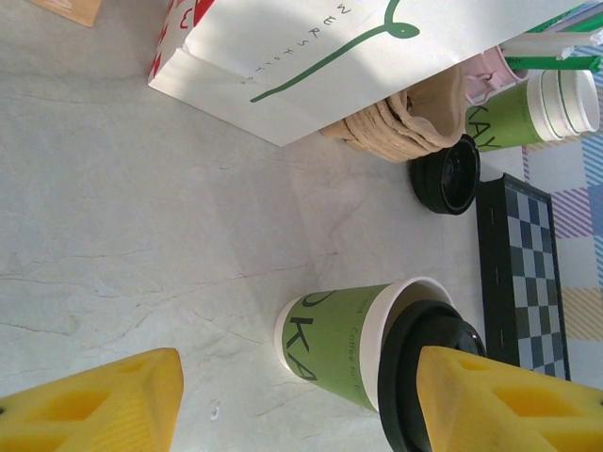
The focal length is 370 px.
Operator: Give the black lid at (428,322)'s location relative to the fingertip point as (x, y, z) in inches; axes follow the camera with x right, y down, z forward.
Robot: (2.7, 0.6, 4.1)
